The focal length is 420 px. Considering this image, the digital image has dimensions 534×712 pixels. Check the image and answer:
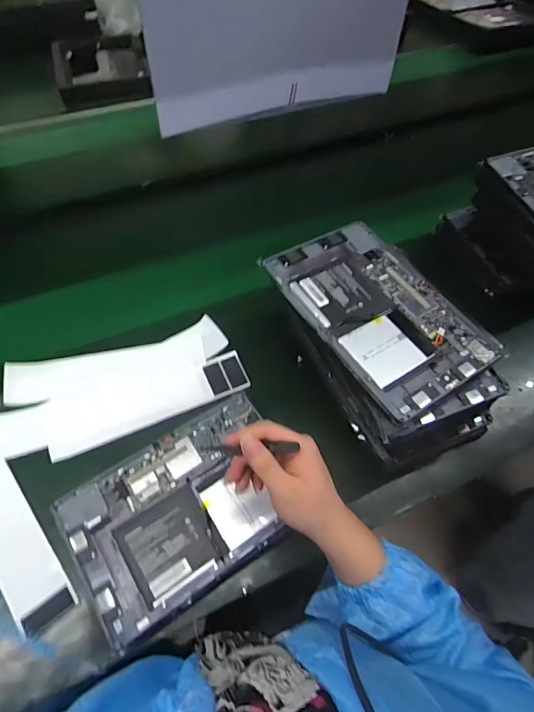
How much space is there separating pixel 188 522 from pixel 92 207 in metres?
0.643

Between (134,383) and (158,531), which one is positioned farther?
(134,383)

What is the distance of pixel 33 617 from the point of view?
440mm

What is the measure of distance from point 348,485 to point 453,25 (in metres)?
1.679

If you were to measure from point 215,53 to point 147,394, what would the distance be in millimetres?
534

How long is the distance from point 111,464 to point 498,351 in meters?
0.467

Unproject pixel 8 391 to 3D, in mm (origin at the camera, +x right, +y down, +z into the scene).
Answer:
(-341, 46, 560)

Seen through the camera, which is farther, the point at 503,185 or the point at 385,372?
the point at 503,185

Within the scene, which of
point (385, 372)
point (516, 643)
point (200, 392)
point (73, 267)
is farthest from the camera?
point (516, 643)

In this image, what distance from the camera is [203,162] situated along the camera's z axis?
4.565 feet

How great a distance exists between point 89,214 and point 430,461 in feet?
2.457

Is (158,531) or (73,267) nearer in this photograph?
(158,531)

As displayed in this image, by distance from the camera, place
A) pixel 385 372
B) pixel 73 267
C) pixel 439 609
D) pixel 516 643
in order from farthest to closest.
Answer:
pixel 516 643 > pixel 73 267 > pixel 385 372 > pixel 439 609

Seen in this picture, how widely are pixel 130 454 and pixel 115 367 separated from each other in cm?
15.5

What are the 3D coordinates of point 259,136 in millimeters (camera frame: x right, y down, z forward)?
(-23, -679, 1312)

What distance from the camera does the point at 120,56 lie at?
1.275 m

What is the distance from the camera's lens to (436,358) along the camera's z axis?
0.462 meters

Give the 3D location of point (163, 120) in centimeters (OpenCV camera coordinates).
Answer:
(-17.8, -40.6, 73.2)

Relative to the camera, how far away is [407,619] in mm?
364

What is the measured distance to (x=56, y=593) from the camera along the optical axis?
0.454 meters

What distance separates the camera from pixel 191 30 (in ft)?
2.049

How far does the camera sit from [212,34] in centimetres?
63.2

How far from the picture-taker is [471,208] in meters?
0.680
